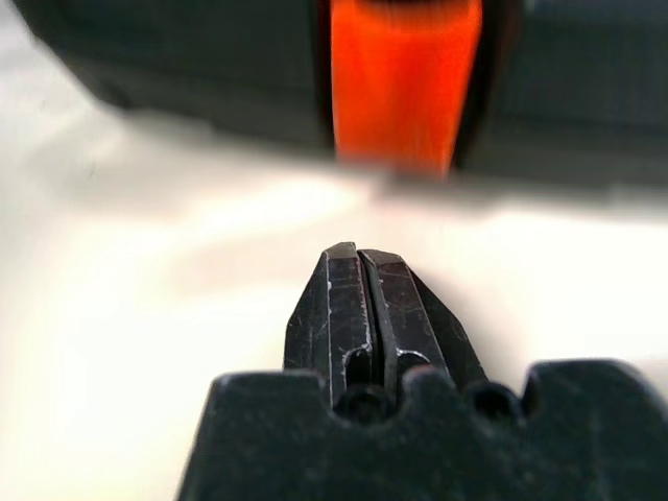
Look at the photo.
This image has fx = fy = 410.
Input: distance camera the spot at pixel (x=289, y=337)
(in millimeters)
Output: Looks like 69 mm.
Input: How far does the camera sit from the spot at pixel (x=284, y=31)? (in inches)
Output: Its depth is about 3.2 in.
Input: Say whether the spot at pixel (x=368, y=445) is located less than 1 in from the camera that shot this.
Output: no
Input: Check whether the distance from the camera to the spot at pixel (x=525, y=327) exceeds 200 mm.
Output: no
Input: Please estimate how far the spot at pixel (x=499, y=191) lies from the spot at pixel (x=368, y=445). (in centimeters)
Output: That's roughly 8.7 cm.
